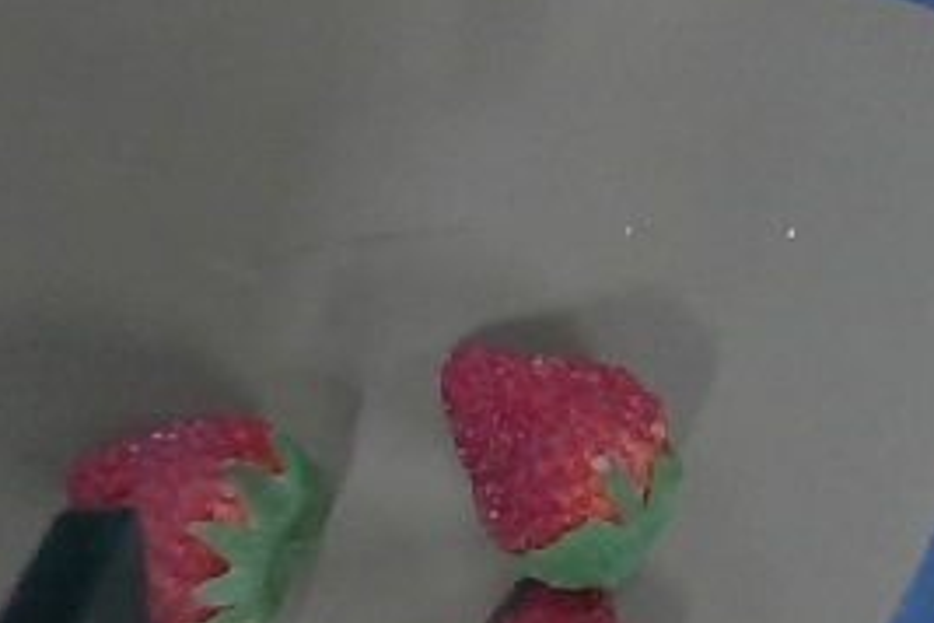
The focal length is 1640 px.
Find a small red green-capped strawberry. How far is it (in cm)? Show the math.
Position in the image: (225, 491)
Endpoints: (158, 428), (275, 607)
Size in pixels = √((275 − 158)² + (607 − 428)²) = 214 px
Real size ≈ 3.0 cm
Depth = focal length × real size ÷ size in pixels = 1640 × 3.0 ÷ 214 = 23.0 cm
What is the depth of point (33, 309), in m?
0.237
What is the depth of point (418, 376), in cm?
24.9
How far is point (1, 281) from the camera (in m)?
0.235
